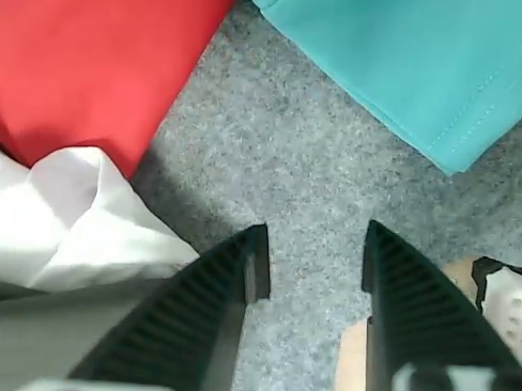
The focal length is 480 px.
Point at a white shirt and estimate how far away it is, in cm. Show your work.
Location: (52, 209)
Opposite edges: (49, 291), (86, 148)
Size in pixels = sqrt((86 - 49)^2 + (291 - 148)^2) = 148 px
Actual size: about 4.6 cm
Depth = focal length * actual size / size in pixels = 480 * 4.6 / 148 = 14.9 cm
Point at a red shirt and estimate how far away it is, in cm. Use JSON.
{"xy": [74, 28], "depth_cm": 14.4}
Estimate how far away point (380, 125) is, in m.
0.187
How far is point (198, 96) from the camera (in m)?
0.180
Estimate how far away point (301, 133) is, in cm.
18.7
